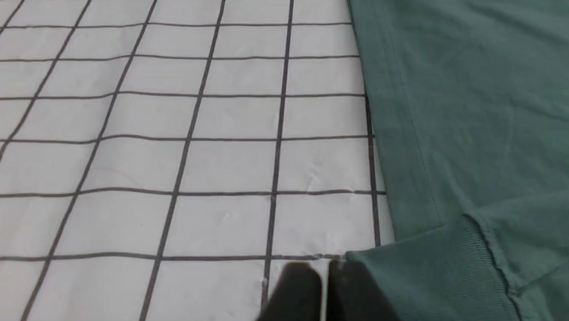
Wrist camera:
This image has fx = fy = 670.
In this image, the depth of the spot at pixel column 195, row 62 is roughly 412 millimeters.
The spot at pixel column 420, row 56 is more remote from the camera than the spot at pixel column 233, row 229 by 98 millimeters.
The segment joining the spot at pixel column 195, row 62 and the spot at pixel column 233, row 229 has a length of 143 millimeters.
